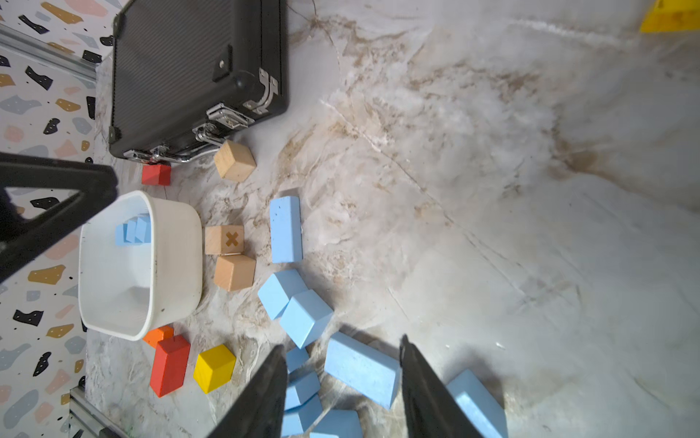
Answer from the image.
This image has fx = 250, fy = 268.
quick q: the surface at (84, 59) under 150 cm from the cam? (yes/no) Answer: yes
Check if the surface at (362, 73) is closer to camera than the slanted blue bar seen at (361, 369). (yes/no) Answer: no
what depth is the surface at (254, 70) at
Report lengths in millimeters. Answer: 225 mm
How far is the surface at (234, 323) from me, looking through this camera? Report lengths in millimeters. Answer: 295 mm
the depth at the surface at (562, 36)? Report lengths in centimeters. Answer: 15.4 cm
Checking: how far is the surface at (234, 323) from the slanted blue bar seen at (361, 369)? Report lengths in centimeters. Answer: 17.8 cm
